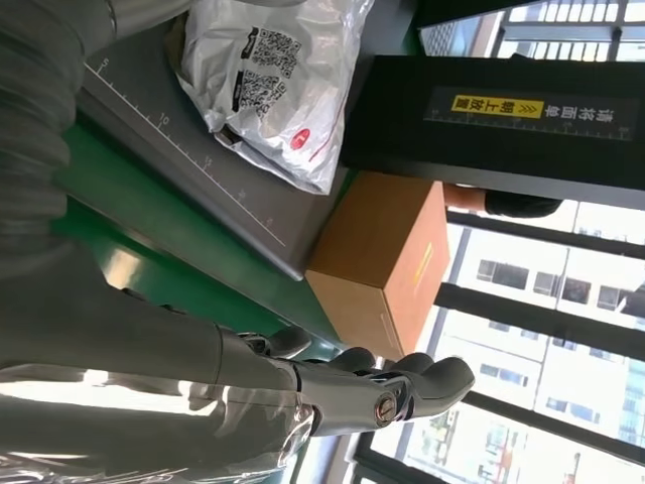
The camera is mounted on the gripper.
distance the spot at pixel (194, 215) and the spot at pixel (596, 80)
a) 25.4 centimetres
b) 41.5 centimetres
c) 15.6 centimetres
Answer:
b) 41.5 centimetres
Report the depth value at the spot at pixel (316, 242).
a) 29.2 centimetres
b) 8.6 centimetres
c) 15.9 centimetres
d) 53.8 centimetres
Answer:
d) 53.8 centimetres
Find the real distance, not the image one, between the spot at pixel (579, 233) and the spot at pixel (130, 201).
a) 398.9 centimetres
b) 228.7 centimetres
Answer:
a) 398.9 centimetres
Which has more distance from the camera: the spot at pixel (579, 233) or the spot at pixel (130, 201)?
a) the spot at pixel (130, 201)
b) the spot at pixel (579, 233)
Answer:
b) the spot at pixel (579, 233)
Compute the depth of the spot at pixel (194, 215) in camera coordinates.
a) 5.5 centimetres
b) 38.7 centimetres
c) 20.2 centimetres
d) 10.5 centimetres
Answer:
b) 38.7 centimetres
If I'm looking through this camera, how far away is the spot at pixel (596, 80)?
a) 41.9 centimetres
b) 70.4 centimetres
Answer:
a) 41.9 centimetres
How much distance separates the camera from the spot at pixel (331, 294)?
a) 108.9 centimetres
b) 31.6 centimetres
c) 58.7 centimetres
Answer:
c) 58.7 centimetres
